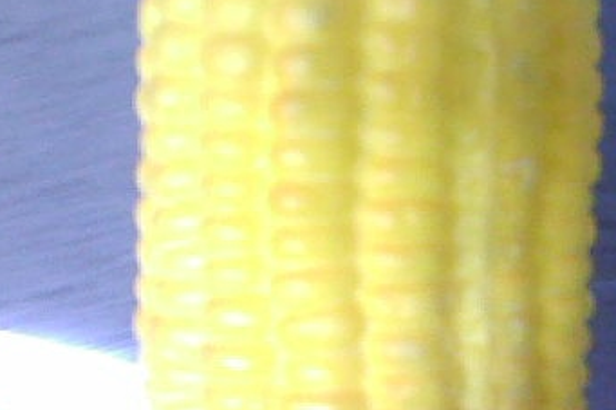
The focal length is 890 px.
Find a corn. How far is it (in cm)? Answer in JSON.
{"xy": [367, 60], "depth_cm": 8.1}
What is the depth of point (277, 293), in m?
0.081
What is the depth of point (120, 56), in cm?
20.7
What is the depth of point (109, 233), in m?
0.207
